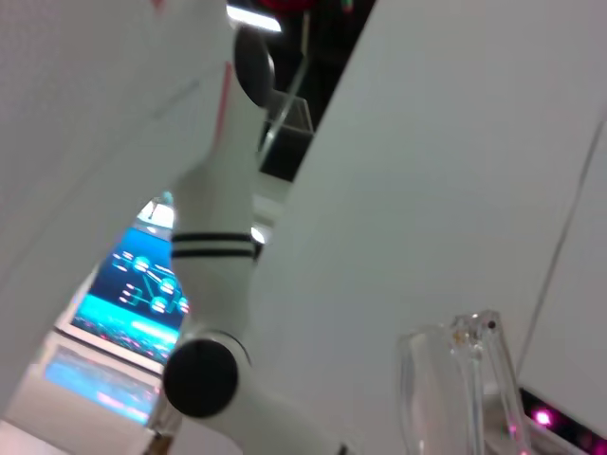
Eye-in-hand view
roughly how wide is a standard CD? A standard CD is 12 cm in diameter.
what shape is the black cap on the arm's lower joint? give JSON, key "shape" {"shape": "round"}
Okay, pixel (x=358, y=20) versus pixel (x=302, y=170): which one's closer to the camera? pixel (x=302, y=170)
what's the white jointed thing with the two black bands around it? a robot arm
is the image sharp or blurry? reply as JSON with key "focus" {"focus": "blurry"}
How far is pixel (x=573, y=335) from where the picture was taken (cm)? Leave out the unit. 77.1
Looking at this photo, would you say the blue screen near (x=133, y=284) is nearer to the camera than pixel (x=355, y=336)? nope
